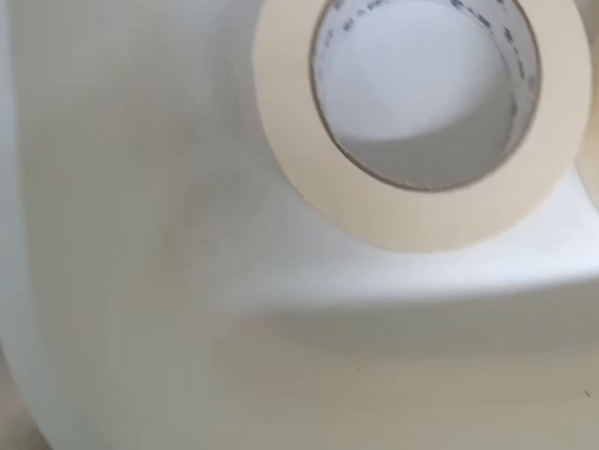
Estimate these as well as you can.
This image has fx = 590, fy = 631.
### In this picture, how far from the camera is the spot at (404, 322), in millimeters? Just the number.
228

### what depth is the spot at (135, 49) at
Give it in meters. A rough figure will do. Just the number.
0.22

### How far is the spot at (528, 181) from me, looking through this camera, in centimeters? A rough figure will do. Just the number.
19

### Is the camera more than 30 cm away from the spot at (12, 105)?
no

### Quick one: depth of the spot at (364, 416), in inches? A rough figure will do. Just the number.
8

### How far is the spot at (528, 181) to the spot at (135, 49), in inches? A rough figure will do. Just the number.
5

